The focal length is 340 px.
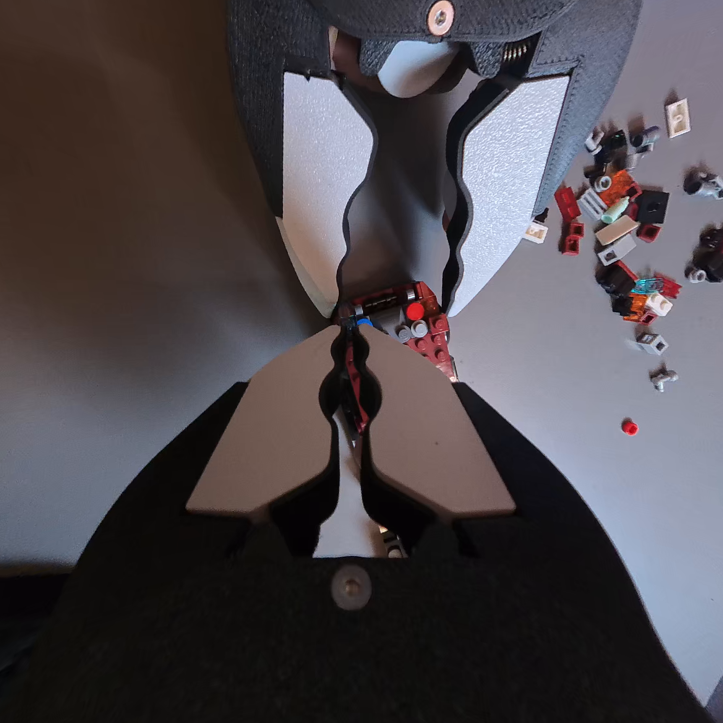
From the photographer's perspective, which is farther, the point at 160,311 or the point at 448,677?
the point at 160,311

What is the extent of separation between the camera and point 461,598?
5.0cm

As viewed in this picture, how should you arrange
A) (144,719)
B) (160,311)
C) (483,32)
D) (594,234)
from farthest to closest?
(594,234)
(160,311)
(483,32)
(144,719)

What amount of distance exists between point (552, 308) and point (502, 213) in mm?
98

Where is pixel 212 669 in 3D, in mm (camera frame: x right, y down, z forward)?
(-19, 38, 43)

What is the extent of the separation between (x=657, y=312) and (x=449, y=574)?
22.8cm

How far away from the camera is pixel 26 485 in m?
0.168

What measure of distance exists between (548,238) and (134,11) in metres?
0.217

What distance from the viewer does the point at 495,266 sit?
0.134 m

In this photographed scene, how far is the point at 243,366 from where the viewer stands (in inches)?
6.82

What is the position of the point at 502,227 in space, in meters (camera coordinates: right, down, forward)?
(0.050, -0.048, 0.121)

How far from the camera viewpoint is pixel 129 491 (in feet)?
0.219

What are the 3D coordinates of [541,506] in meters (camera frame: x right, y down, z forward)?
(0.034, 0.027, 0.066)

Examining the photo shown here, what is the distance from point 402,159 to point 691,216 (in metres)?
0.170

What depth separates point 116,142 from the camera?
142mm

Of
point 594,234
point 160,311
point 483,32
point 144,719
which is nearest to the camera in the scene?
point 144,719

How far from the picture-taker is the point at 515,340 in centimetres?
19.5

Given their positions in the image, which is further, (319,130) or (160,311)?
(160,311)

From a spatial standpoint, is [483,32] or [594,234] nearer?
[483,32]

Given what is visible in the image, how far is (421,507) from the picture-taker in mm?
66

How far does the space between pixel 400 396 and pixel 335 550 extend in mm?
156

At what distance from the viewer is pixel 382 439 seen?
0.079 metres

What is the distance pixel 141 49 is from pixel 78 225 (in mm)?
80
